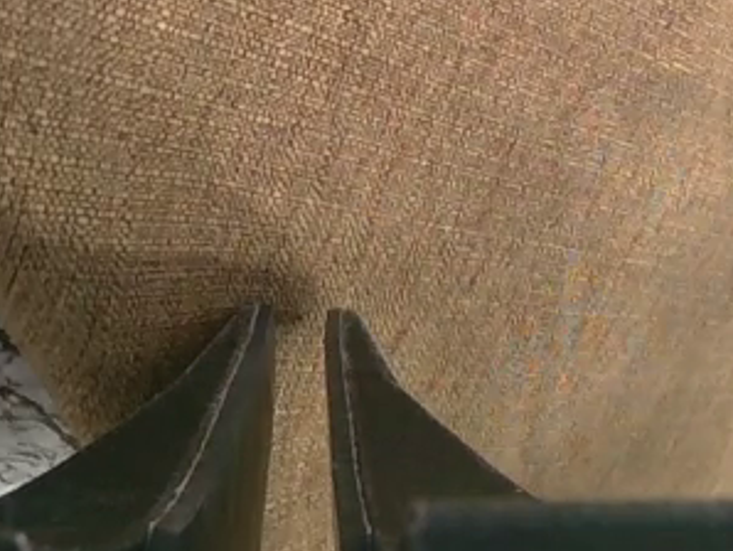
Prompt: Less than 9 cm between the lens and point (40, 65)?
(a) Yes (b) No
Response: (b)

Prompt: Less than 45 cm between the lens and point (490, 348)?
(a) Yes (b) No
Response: (a)

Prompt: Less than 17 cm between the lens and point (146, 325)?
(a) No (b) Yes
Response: (b)

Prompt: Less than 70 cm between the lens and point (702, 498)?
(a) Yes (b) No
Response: (a)

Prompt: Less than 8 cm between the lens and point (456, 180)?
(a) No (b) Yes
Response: (a)

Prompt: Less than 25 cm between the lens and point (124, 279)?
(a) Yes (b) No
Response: (a)

